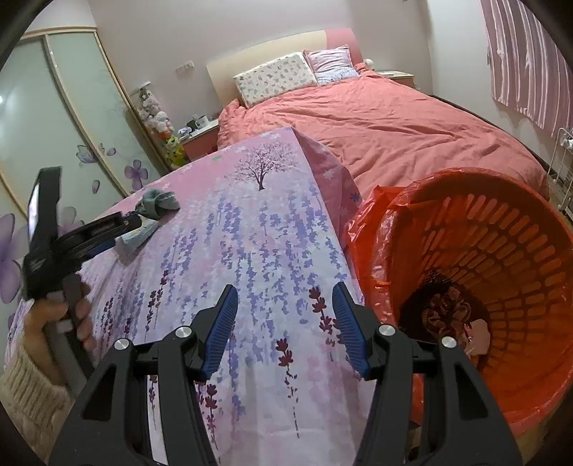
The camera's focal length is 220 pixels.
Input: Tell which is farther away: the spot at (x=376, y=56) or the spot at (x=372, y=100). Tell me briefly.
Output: The spot at (x=376, y=56) sits farther back.
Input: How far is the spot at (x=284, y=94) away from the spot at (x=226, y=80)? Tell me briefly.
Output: Roughly 601 mm.
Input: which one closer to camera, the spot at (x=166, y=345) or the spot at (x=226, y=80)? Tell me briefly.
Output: The spot at (x=166, y=345) is nearer the lens.
